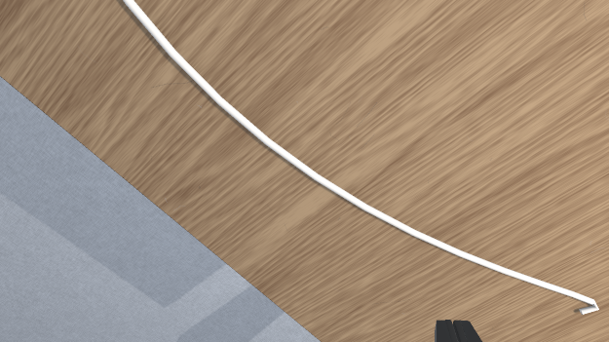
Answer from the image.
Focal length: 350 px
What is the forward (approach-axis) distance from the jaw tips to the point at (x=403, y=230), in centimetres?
Looks like 12.2 centimetres.
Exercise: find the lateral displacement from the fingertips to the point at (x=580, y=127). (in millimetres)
Around 100 millimetres to the right.
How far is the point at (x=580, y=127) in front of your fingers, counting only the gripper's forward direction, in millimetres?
The point at (x=580, y=127) is 125 millimetres ahead.
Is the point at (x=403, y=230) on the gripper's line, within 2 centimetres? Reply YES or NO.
NO
